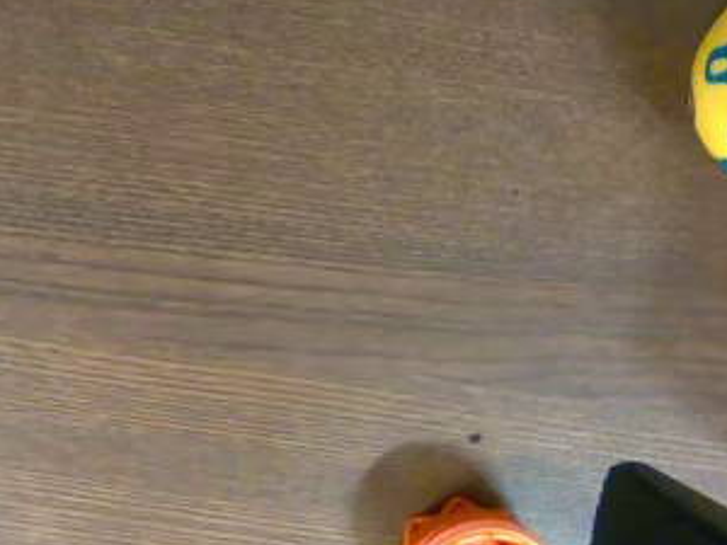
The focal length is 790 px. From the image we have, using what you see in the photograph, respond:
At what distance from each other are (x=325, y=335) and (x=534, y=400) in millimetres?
75

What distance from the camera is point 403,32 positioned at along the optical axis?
0.848 ft

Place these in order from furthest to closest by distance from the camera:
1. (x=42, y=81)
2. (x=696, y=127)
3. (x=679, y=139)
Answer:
(x=679, y=139), (x=696, y=127), (x=42, y=81)

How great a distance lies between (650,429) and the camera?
29.2 centimetres

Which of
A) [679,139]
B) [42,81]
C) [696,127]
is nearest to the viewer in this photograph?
[42,81]

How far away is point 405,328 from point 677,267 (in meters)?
0.095

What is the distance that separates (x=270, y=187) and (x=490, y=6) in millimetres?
94

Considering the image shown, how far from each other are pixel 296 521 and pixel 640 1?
0.208 meters

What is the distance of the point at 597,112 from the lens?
0.275 m

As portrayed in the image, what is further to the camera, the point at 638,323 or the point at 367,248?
the point at 638,323

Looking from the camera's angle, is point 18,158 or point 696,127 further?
point 696,127

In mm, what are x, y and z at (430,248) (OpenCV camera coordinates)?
(21, -8, 269)

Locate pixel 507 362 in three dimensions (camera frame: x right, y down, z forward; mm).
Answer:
(47, 30, 279)

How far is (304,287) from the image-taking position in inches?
10.30

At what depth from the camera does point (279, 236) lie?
0.258 metres

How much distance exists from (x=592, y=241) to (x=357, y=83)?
0.313 ft

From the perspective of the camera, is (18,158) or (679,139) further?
(679,139)

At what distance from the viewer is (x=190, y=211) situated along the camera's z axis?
0.824 feet

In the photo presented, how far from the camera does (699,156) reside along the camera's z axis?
284mm

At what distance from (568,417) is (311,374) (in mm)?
90

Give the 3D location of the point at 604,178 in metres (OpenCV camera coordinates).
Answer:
(0.079, -0.032, 0.278)

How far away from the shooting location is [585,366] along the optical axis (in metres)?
0.285

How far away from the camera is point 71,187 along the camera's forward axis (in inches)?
9.54
